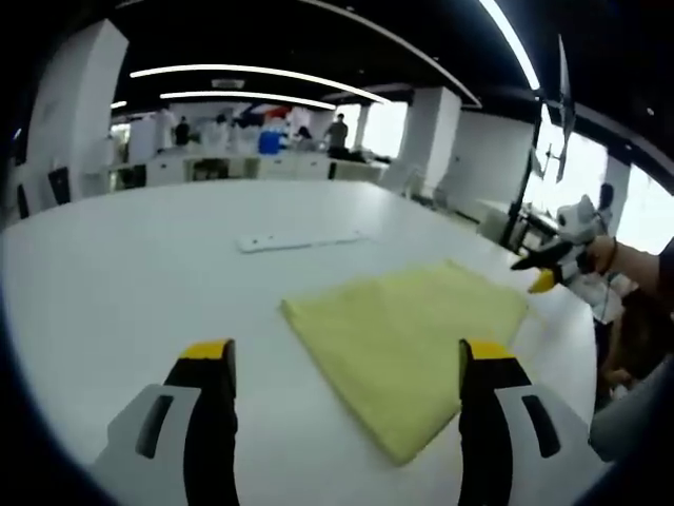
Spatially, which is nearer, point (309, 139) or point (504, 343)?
point (504, 343)

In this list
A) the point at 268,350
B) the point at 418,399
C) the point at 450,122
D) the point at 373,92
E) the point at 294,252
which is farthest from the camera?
the point at 373,92

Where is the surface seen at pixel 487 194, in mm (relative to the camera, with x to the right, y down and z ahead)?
(2795, -1085, 3706)

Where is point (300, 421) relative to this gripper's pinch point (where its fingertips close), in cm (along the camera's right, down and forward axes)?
(-3.4, 9.0, 1.7)

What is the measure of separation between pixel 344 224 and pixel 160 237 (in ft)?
1.428

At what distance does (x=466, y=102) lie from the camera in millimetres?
3502

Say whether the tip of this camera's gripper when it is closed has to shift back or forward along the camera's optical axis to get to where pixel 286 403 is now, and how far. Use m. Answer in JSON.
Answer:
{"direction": "forward", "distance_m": 0.030}

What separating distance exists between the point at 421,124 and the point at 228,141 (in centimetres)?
355.4

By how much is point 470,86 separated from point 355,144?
344.9 centimetres

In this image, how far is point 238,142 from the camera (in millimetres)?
1901

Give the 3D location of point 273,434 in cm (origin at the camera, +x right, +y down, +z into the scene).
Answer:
(-5.7, 14.5, 12.4)

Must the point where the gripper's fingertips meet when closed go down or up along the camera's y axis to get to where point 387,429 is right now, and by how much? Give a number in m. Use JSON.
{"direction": "down", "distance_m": 0.099}

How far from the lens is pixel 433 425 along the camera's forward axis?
0.141 m

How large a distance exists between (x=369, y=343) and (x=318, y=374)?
67 millimetres

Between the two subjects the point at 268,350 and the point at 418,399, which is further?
the point at 268,350

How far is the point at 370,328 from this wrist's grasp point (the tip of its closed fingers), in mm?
135

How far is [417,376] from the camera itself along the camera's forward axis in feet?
0.625

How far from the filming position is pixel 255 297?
10.62 inches

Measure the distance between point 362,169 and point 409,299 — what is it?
9.147ft

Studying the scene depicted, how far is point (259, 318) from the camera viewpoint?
24.0 centimetres

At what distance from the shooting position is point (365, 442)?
0.425 ft

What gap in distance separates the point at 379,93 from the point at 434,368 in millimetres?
5931

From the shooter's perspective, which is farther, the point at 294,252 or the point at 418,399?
the point at 294,252

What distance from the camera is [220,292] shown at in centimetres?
26.3

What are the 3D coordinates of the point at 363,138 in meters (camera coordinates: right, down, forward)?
(0.495, -3.001, 5.554)

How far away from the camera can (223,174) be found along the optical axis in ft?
12.247

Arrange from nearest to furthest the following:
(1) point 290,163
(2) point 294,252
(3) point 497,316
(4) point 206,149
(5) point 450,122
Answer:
(3) point 497,316 < (2) point 294,252 < (4) point 206,149 < (1) point 290,163 < (5) point 450,122
